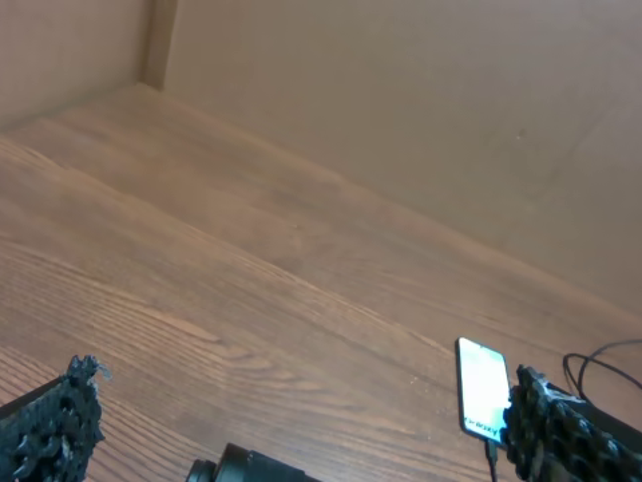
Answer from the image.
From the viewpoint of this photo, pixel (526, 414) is 0.091 m away.
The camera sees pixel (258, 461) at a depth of 0.252 m.
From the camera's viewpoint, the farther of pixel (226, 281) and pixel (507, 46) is pixel (507, 46).
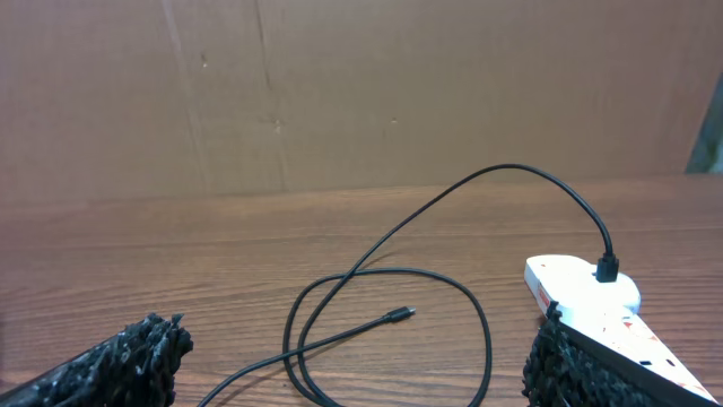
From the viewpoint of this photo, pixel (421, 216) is 0.531 m away.
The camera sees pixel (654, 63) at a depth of 0.539 m.
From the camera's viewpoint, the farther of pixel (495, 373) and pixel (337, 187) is pixel (337, 187).
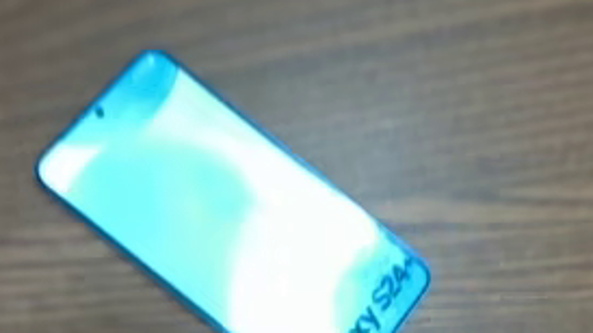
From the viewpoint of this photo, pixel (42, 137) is 0.302 m away.
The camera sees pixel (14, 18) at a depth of 0.313 m.
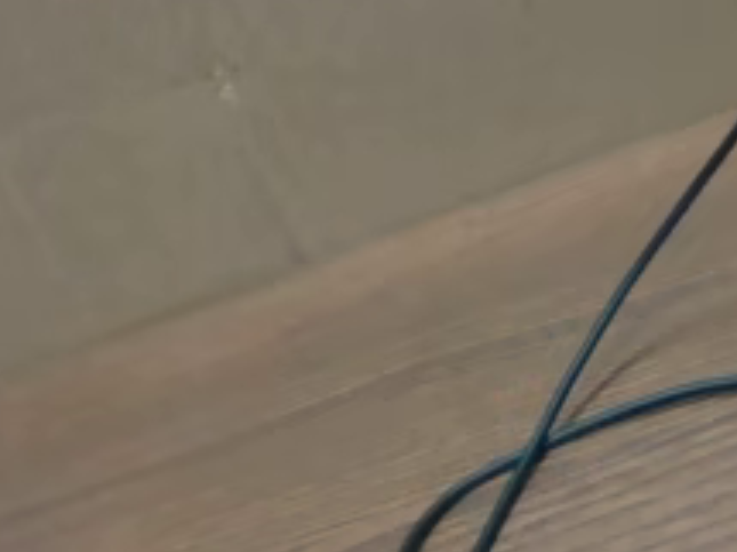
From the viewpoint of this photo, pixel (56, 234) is 0.682 m away.
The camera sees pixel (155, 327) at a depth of 0.688 m.
